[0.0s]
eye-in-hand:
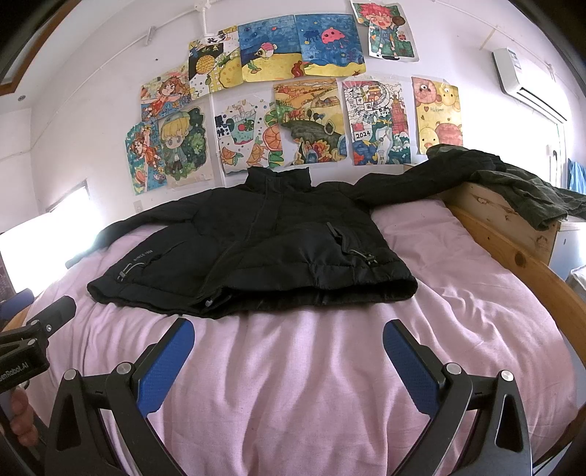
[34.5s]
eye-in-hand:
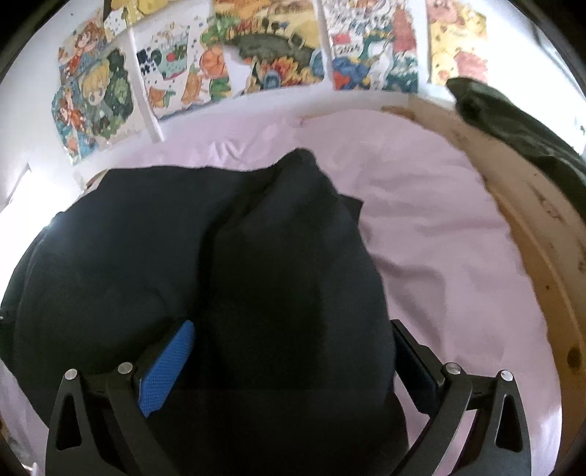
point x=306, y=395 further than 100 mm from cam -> No
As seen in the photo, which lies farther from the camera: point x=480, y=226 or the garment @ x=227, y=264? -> point x=480, y=226
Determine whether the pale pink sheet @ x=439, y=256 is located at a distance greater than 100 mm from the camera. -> Yes
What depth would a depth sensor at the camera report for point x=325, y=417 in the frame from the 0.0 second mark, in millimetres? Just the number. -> 127
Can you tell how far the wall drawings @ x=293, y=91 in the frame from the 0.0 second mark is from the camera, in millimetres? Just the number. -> 715
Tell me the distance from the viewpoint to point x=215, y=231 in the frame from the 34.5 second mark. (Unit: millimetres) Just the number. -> 131
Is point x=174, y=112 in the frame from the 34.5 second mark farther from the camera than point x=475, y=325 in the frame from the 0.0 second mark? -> Yes
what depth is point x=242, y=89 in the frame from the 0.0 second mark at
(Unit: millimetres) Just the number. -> 718
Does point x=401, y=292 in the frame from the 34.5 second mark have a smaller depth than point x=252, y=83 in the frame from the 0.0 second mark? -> Yes
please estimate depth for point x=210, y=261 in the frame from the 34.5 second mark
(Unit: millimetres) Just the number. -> 120
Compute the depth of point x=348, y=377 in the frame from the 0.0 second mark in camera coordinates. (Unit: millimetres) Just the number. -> 152
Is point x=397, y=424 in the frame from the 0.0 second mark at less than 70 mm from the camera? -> No
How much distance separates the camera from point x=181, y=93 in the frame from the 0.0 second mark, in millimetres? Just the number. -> 718
